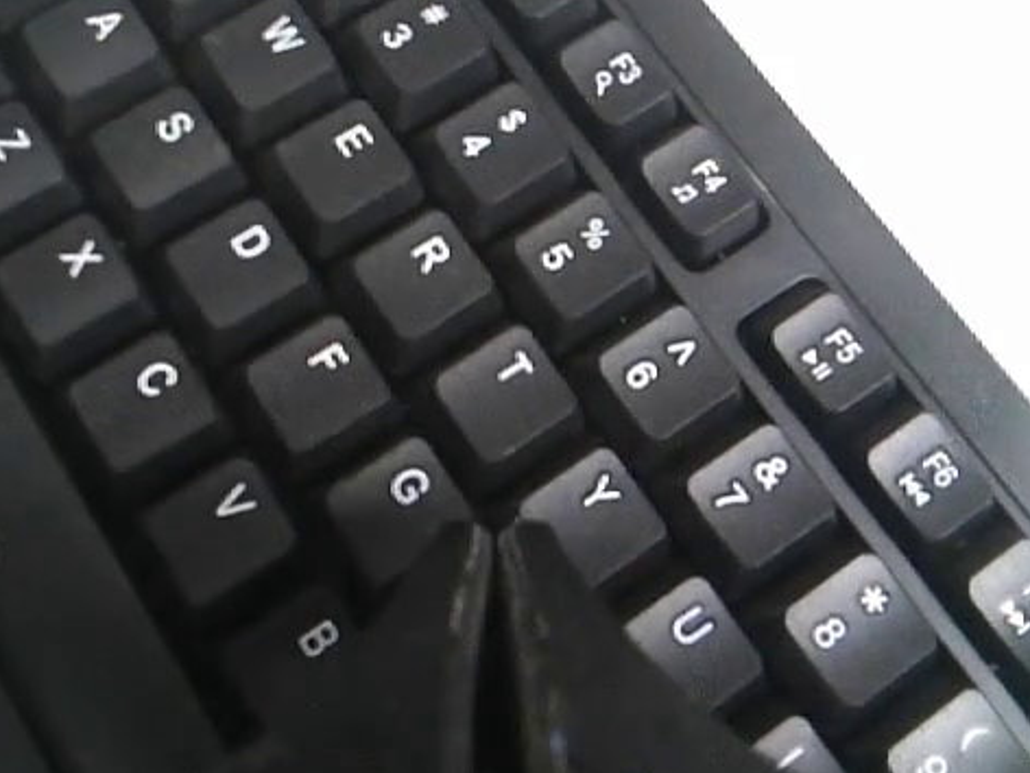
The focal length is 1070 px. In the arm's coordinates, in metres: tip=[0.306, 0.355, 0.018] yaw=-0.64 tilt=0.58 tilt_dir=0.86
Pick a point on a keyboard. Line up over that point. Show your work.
Keyboard: pixel (420, 223)
Where the gripper would land: (488, 654)
Gap right in the image ≈ -0.009 m
Gap up in the image ≈ 0.054 m
Image right, in the arm's axes = (cos(yaw), sin(yaw)) = (cos(-0.64), sin(-0.64)) = (0.802, -0.597)
Image up, in the arm's axes = (-sin(yaw), cos(yaw)) = (0.597, 0.802)
Move = gap right * image right + gap up * image up = -0.009 * (0.802, -0.597) + 0.054 * (0.597, 0.802) = (0.025, 0.049) m
New position = tip + move = (0.306, 0.355) + (0.025, 0.049) = (0.331, 0.404) m
Distance to move = sqrt(0.025^2 + 0.049^2) = 0.055 m
Already lined up (within 0.02 m)? 0.055 >= 0.02, so no
